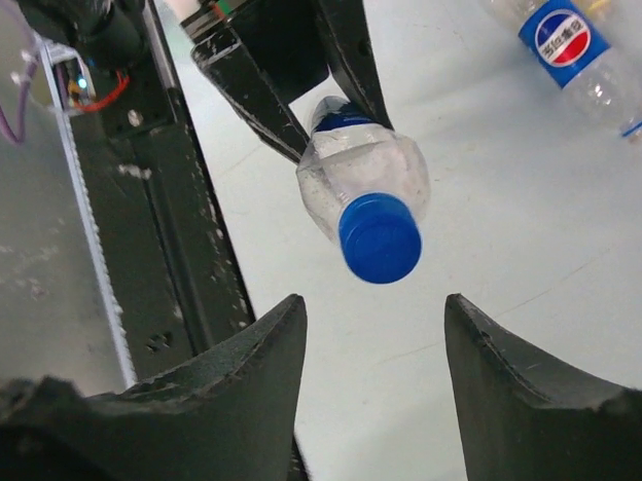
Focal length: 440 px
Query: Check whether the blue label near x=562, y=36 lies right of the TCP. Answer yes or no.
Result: yes
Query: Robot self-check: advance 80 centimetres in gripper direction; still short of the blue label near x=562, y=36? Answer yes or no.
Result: no
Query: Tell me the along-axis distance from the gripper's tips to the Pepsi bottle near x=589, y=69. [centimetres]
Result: 33 centimetres
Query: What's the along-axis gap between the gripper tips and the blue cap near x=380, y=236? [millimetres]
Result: 19 millimetres
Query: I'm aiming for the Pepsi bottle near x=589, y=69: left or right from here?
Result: right
